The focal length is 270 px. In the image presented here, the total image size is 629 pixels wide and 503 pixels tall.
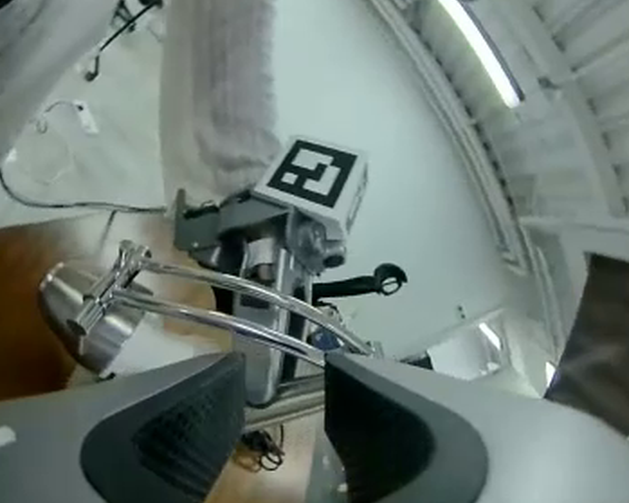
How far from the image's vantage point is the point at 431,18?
7.252 feet

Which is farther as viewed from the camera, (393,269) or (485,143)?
(485,143)

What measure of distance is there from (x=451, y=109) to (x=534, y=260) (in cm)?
173.5

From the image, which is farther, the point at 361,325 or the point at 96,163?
the point at 361,325

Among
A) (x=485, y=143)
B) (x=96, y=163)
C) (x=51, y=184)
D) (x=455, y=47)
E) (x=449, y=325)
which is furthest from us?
(x=449, y=325)

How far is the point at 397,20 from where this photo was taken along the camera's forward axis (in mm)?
2250

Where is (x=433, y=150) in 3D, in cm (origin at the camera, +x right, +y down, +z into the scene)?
(132.4, -107.0, 276.6)

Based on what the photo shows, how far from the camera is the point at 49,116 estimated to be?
49.63 inches

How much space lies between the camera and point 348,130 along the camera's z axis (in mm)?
2792

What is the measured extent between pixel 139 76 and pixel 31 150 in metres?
1.515

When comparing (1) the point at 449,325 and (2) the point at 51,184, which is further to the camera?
(1) the point at 449,325

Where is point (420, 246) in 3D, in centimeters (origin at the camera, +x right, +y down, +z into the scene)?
(118.4, -4.5, 298.2)

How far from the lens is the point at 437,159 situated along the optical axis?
2782mm

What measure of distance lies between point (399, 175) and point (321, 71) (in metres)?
1.460

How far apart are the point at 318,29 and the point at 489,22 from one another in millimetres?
1833

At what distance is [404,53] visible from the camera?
2.539 metres

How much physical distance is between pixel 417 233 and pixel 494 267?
1.052 m

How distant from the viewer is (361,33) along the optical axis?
251.6cm

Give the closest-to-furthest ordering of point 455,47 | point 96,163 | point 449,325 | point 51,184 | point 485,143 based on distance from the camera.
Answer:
point 51,184 < point 96,163 < point 455,47 < point 485,143 < point 449,325

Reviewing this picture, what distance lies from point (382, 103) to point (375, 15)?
1.119 metres

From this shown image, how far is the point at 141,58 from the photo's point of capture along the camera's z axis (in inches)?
82.74

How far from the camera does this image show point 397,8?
2198 millimetres

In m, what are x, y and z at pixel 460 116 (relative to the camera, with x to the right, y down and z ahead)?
(1.529, -1.331, 2.442)
